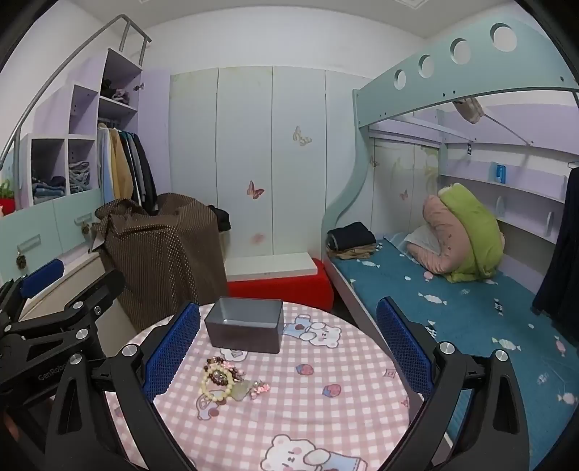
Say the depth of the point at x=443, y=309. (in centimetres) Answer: 87
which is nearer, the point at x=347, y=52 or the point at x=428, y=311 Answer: point at x=428, y=311
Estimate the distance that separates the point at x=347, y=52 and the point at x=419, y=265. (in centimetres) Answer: 178
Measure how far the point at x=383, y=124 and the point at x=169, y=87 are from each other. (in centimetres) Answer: 170
